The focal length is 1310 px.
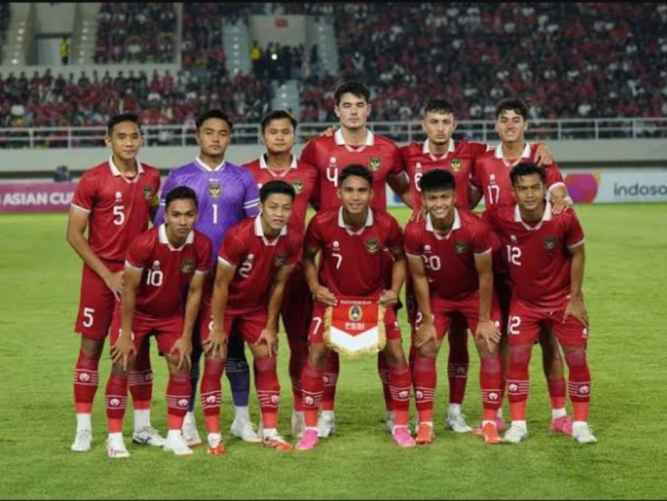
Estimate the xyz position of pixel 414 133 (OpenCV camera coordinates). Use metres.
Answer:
(2.72, -3.92, 43.99)

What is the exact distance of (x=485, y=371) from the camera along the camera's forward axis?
9.12 meters

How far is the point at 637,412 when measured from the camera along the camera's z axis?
984 centimetres

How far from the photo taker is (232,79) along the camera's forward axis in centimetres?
4936

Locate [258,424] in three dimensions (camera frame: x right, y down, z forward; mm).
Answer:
(-555, 1296, 9729)

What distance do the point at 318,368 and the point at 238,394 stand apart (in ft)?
2.14

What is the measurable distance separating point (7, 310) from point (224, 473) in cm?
978

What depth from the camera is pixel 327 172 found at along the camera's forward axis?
9696mm

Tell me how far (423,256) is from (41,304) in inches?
388

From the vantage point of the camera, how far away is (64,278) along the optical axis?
21188 mm

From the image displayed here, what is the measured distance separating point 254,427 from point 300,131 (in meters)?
35.7

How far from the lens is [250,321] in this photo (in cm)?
906

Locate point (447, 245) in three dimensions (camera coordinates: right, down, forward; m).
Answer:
(0.79, -0.03, 9.01)

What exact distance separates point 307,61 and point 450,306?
4286 centimetres

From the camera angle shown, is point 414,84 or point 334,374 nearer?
point 334,374

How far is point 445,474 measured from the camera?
308 inches

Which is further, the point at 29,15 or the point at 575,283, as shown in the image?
the point at 29,15

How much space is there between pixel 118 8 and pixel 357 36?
10.2 metres

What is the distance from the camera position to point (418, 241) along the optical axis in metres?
9.01

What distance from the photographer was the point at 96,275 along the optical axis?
895 cm
